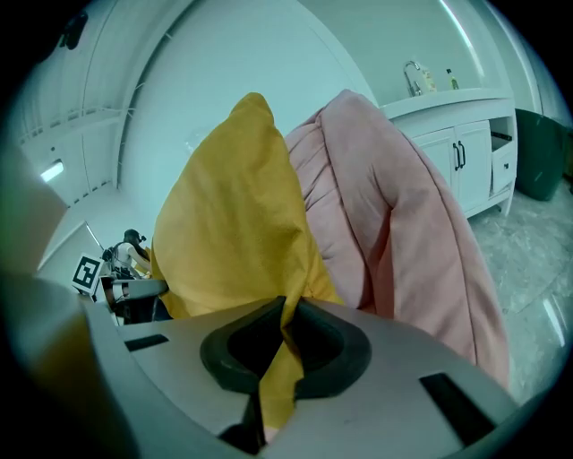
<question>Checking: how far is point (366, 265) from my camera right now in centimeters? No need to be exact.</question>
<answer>28 cm</answer>
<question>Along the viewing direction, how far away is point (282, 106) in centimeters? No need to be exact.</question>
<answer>73 cm</answer>
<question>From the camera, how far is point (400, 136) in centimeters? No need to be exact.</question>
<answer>16 cm</answer>
